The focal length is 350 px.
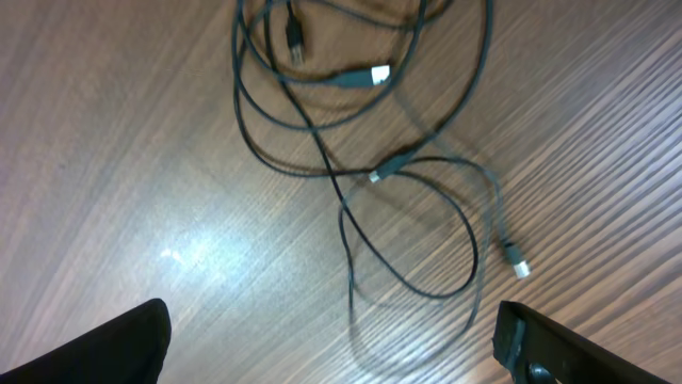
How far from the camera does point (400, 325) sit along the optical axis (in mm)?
315

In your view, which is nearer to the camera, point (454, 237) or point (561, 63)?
point (561, 63)

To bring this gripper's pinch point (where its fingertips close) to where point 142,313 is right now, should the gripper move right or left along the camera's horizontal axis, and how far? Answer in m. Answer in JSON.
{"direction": "left", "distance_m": 0.046}

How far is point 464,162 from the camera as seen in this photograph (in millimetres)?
266

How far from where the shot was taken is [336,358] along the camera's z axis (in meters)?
0.34

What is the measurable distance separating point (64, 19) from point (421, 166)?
1.102ft

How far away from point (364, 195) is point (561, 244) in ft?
0.52

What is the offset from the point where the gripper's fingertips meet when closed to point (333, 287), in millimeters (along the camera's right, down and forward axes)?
(-4, 54, 223)

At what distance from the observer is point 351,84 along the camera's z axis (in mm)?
266

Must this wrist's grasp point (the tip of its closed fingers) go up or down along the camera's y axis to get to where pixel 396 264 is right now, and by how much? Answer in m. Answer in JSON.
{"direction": "down", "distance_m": 0.028}

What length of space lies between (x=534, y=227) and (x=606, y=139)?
0.08m

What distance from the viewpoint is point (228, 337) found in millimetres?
359

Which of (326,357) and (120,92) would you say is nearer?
(120,92)

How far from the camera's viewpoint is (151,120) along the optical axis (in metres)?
0.31

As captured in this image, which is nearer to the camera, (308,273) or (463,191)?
(463,191)

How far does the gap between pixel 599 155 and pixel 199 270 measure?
1.167ft

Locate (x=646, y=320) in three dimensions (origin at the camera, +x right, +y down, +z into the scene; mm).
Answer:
(244, 102, 270)

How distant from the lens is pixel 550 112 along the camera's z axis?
0.24 meters

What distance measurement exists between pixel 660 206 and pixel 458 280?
15.2 cm

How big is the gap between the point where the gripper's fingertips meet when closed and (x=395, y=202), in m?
0.20

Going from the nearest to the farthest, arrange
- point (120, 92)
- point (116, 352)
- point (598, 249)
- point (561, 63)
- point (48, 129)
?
1. point (116, 352)
2. point (561, 63)
3. point (598, 249)
4. point (120, 92)
5. point (48, 129)

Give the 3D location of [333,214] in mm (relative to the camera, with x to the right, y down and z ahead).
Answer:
(-4, 21, 299)

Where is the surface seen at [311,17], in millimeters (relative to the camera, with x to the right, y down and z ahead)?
(-20, -131, 260)

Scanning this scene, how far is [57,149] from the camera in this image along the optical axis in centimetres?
34.1

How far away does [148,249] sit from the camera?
1.149 feet

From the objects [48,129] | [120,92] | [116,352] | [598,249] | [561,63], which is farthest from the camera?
[48,129]

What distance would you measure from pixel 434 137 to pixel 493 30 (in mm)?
82
